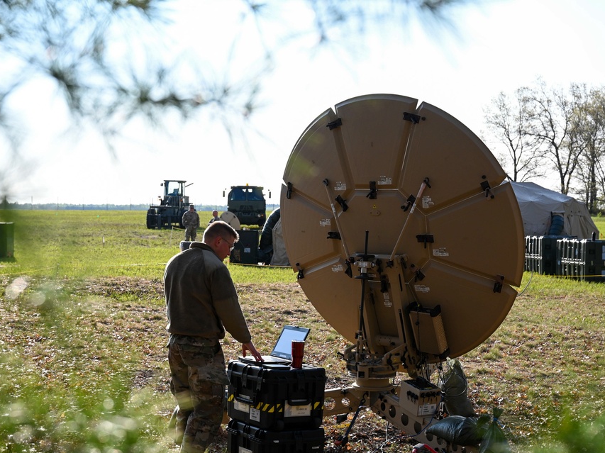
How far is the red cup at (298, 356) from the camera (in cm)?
491.4
